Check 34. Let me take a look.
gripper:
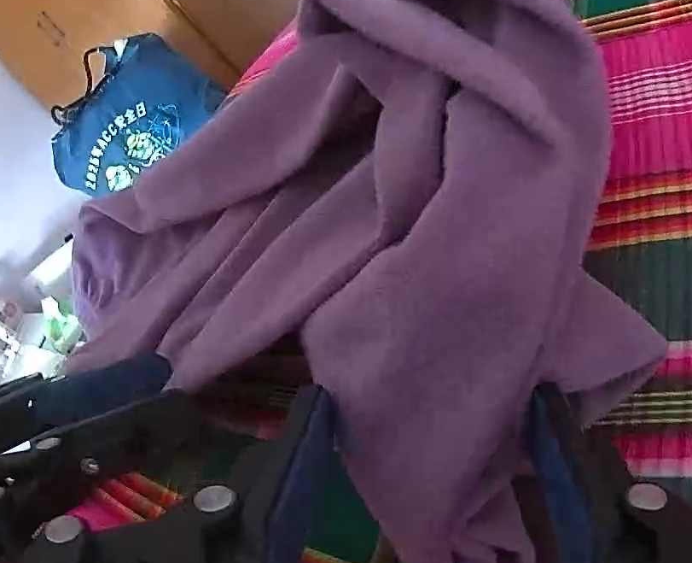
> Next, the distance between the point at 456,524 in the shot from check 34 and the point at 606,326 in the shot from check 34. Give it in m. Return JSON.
{"result_m": 0.064}
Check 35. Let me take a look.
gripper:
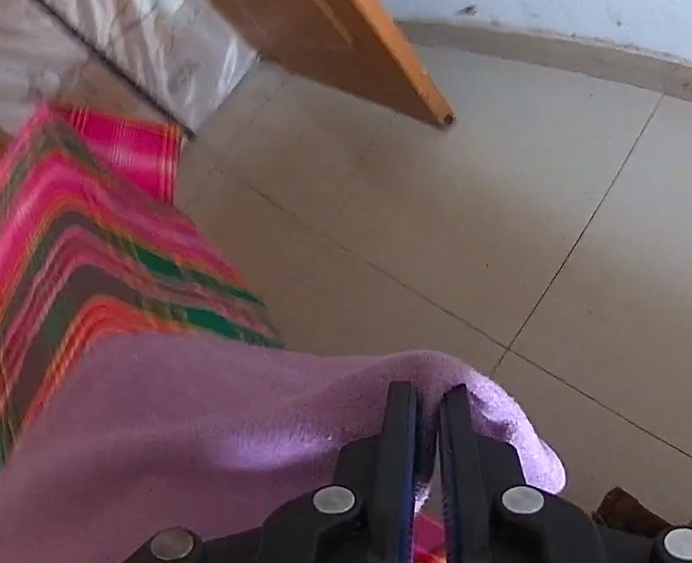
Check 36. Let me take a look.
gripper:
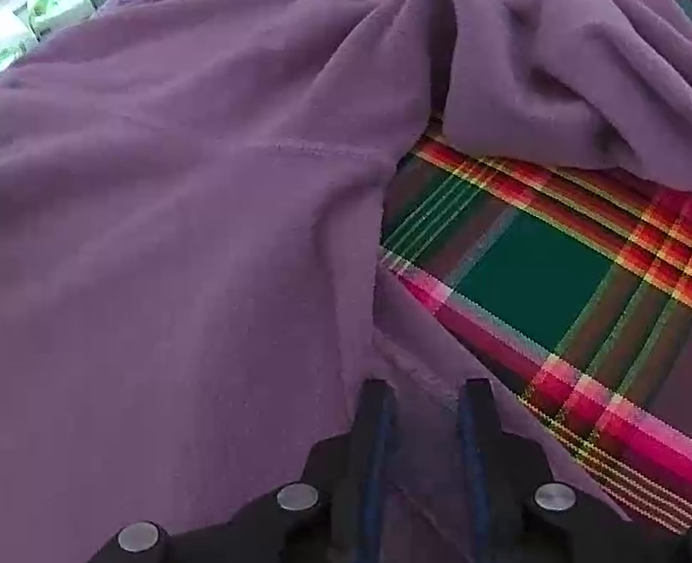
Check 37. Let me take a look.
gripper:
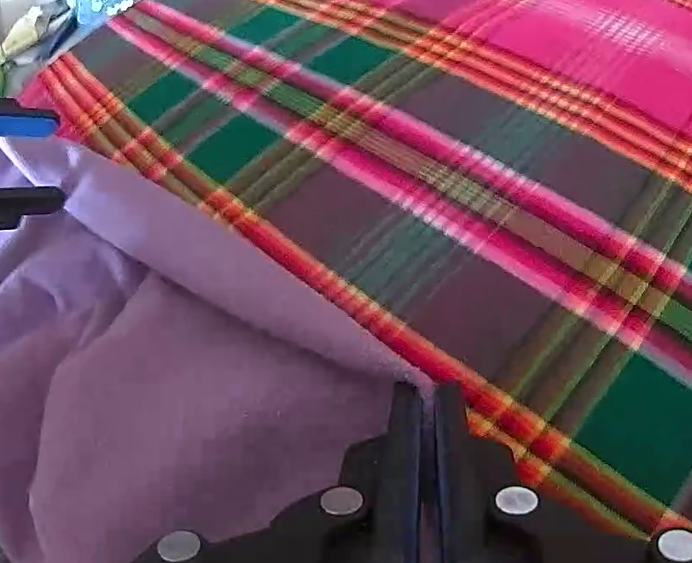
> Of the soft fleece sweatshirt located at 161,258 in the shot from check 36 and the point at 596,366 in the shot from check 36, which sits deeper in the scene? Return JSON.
{"result": "soft fleece sweatshirt located at 161,258 in the shot from check 36"}
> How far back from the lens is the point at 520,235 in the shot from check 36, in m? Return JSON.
{"result_m": 0.155}
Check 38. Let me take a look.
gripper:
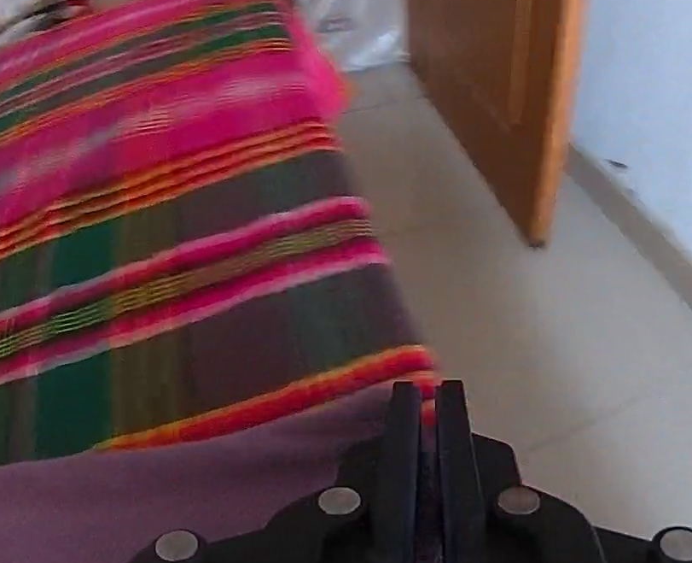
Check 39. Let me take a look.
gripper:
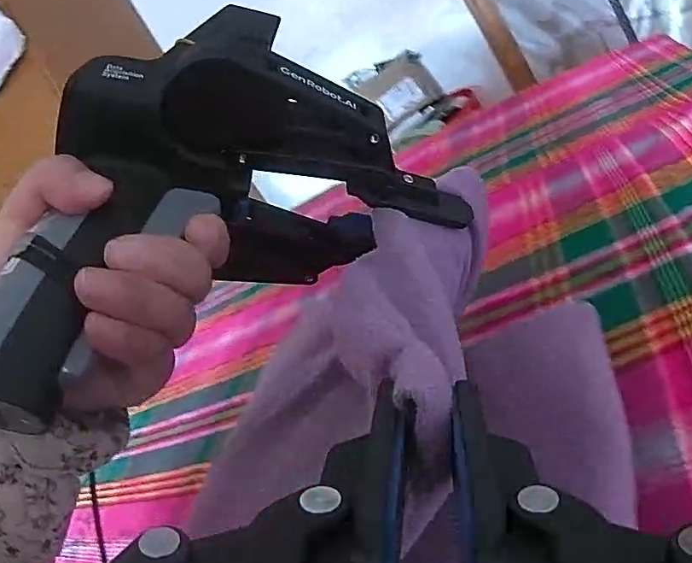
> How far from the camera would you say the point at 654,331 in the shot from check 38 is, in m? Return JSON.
{"result_m": 0.906}
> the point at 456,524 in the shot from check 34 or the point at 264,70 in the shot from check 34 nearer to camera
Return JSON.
{"result": "point at 456,524 in the shot from check 34"}
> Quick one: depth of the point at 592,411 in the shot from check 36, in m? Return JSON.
{"result_m": 0.122}
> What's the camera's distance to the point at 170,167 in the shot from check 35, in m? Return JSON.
{"result_m": 0.703}
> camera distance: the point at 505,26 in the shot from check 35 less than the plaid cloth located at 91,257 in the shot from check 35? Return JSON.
{"result": false}
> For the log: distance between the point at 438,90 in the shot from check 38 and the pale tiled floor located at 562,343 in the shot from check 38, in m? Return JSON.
{"result_m": 0.895}
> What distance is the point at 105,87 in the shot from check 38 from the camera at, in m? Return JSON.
{"result_m": 0.335}
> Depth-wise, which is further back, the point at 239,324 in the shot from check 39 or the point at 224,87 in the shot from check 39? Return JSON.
{"result": "point at 239,324 in the shot from check 39"}
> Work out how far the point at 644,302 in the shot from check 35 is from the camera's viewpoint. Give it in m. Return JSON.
{"result_m": 0.718}
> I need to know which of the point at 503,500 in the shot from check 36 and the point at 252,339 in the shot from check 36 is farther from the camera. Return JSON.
{"result": "point at 252,339 in the shot from check 36"}
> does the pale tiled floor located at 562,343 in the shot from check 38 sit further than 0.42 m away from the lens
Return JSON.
{"result": true}
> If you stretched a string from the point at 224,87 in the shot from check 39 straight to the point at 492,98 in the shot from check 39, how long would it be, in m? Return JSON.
{"result_m": 1.481}
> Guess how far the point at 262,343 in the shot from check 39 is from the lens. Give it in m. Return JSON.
{"result_m": 0.511}
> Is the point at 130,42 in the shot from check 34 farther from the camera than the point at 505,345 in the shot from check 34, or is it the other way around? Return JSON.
{"result": "point at 130,42 in the shot from check 34"}
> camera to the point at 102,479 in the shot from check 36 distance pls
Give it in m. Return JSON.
{"result_m": 0.125}
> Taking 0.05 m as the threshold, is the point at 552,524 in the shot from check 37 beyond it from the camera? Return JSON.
{"result": true}
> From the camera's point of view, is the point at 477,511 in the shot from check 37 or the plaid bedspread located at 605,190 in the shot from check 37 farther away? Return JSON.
{"result": "plaid bedspread located at 605,190 in the shot from check 37"}
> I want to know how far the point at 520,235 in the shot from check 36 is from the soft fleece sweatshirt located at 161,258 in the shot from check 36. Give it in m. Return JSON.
{"result_m": 0.113}
